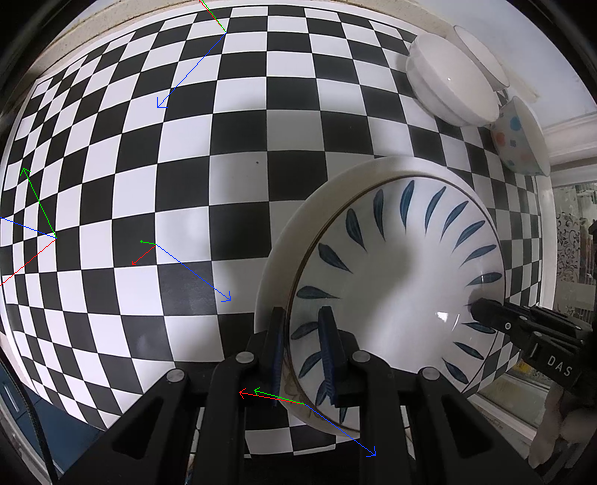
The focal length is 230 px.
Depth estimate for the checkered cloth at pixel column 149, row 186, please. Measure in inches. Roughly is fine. 6in, roughly.
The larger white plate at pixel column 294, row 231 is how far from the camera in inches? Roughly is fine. Looks like 5in.
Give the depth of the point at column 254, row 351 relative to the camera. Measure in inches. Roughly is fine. The camera is 3in from the point at column 254, row 351.
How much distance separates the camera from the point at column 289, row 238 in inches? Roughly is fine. It's roughly 5in from the lens.
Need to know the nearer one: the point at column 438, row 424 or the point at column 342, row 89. The point at column 438, row 424, by the look of it.
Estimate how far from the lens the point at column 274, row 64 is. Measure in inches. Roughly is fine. Depth: 6in.
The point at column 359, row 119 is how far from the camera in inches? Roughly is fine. The point at column 359, row 119 sits about 7in away.
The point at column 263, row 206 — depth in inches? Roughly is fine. 6in or so.
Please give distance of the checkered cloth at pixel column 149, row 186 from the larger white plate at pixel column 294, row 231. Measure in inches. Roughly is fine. Roughly 5in.
